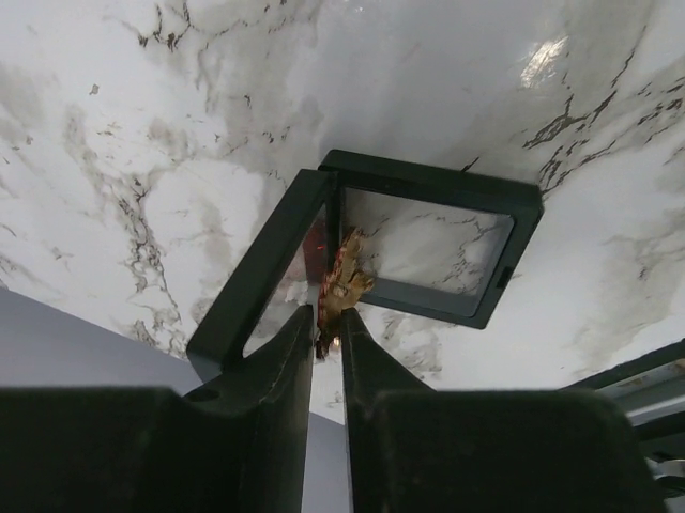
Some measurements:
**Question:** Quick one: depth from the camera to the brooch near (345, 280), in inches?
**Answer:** Looks like 6.2 inches.

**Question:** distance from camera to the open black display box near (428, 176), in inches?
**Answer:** About 5.2 inches.

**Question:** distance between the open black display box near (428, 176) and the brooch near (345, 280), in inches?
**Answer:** approx 2.0 inches

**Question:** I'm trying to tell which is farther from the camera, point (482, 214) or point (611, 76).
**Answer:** point (482, 214)

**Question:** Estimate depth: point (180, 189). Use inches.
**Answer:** About 6.8 inches from the camera.

